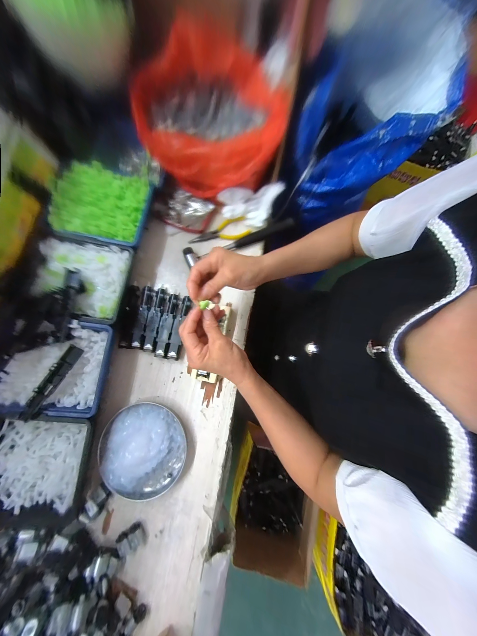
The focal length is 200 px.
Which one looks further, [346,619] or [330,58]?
[346,619]

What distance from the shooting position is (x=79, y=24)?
318 mm

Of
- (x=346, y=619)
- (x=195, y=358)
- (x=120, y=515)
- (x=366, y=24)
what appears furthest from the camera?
(x=346, y=619)

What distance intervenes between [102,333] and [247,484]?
68.2 cm

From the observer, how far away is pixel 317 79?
50.9 cm

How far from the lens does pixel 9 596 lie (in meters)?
0.296

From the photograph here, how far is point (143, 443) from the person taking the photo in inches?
13.13

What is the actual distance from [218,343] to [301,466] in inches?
7.96

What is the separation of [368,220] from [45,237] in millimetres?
519

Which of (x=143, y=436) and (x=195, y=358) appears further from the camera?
(x=143, y=436)

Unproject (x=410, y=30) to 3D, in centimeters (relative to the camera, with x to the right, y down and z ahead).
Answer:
(40.7, -68.0, 47.9)

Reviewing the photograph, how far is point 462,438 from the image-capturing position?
132 mm

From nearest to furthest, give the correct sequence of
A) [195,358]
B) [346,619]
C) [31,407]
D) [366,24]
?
[195,358], [31,407], [366,24], [346,619]

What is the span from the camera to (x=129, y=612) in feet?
0.995

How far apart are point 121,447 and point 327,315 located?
1.564 ft

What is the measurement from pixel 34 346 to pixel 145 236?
0.279 meters

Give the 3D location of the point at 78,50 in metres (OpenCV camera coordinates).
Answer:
(-0.272, -0.456, 0.345)

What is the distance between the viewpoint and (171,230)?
427 mm

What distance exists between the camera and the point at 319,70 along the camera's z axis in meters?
0.481

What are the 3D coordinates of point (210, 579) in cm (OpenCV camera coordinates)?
(-4.4, 41.7, 32.3)

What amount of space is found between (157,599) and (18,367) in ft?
1.381

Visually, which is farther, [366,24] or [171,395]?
[366,24]

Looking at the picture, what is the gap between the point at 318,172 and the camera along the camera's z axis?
429 mm
